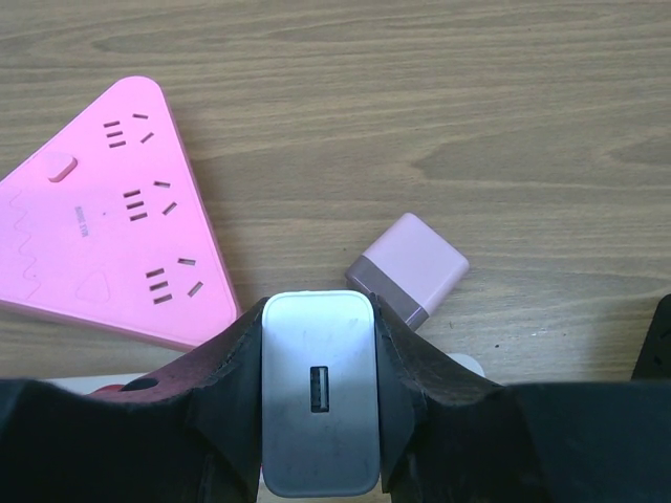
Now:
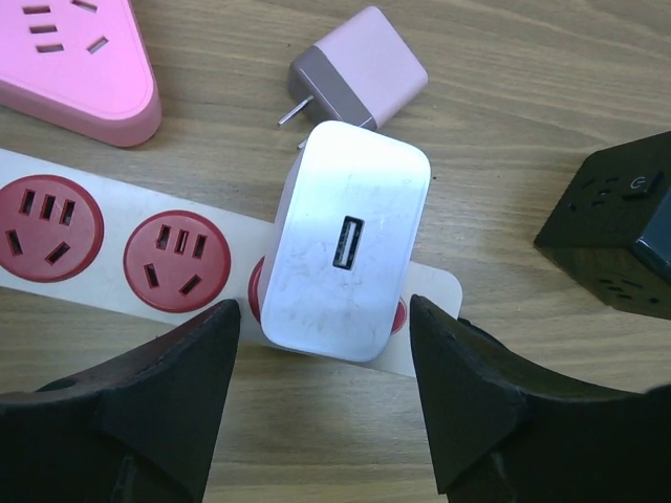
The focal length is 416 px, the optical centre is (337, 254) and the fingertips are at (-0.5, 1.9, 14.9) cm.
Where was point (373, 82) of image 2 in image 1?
[419, 276]
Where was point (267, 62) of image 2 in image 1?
[328, 266]
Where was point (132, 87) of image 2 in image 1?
[220, 318]
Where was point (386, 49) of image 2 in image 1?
[426, 245]
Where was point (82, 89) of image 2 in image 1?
[183, 327]
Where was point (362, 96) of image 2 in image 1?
[410, 292]
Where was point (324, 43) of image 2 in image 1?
[371, 252]
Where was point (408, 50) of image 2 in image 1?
[446, 243]
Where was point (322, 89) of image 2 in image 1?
[373, 290]
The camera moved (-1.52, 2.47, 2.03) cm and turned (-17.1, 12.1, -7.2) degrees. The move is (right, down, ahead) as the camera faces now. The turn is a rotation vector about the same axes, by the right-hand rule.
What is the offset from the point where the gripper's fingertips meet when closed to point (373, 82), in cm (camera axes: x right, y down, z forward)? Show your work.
Same point in image 1: (419, 276)
Lens distortion: small
Without the rotation = (419, 276) rotated by (17.1, -12.1, 7.2) degrees = (335, 155)
Parallax in y = 155 - 82 = 73 px
Pixels from centre = 155 - 254 = -99 px
Depth = (focal length * move down - pixels from centre * move ahead) / parallax = (416 * 2.47 - (-99) * 2.03) / 73 = (1027.52 - (-200.97)) / 73 = 1228.49 / 73 = 16.8 cm
Right of the camera = (x - centre x) * depth / focal length = (373 - 337) * 16.8 / 416 = 1.5 cm
Down from the camera = (y - centre y) * depth / focal length = (82 - 254) * 16.8 / 416 = -6.9 cm
From the fingertips = (right, down, depth) - fingertips = (1.5, -6.9, 16.8) - (-0.5, 1.9, 14.9) = (2.0, -8.8, 1.9) cm
Between the fingers? no
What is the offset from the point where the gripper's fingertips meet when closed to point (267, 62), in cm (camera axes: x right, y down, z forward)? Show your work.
Same point in image 1: (328, 266)
Lens distortion: small
Without the rotation = (328, 266) rotated by (17.1, -12.1, 7.2) degrees = (243, 130)
Parallax in y = 130 - 62 = 68 px
Pixels from centre = 130 - 254 = -124 px
Depth = (focal length * move down - pixels from centre * move ahead) / parallax = (416 * 2.47 - (-124) * 2.03) / 68 = (1027.52 - (-251.72)) / 68 = 1279.24 / 68 = 18.8 cm
Right of the camera = (x - centre x) * depth / focal length = (267 - 337) * 18.8 / 416 = -3.2 cm
Down from the camera = (y - centre y) * depth / focal length = (62 - 254) * 18.8 / 416 = -8.7 cm
From the fingertips = (right, down, depth) - fingertips = (-3.2, -8.7, 18.8) - (-0.5, 1.9, 14.9) = (-2.7, -10.6, 3.9) cm
Between the fingers? no
